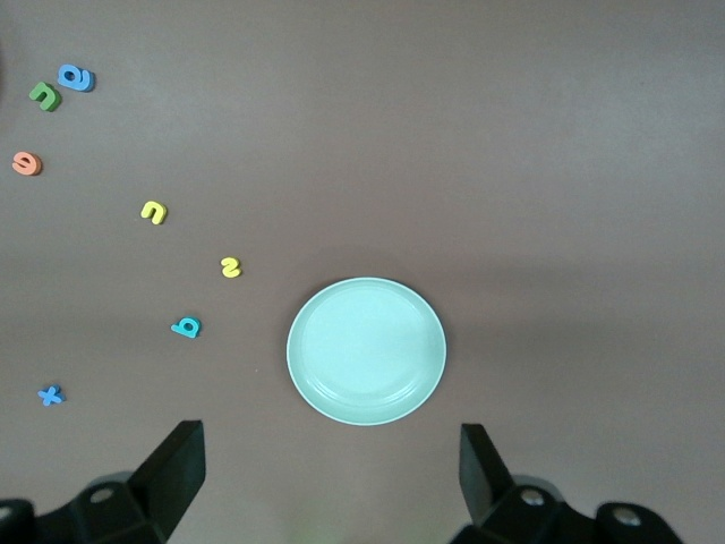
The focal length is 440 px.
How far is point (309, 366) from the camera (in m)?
0.57
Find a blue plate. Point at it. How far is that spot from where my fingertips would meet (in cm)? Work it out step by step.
Where the fingertips would meet: at (336, 433), depth ≈ 16.4 cm
Blue plate: at (366, 342), depth ≈ 56.7 cm
Ahead = object depth - fingertip depth = 56.7 - 16.4 = 40.3 cm
Right of the fingertips ≈ 1.2 cm
Down from the fingertips ≈ 2.9 cm
Distance = √(ahead² + right² + down²) = √(40.3² + 1.2² + 2.9²) = 40.4 cm
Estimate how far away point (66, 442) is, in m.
0.59
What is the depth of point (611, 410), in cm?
60.0
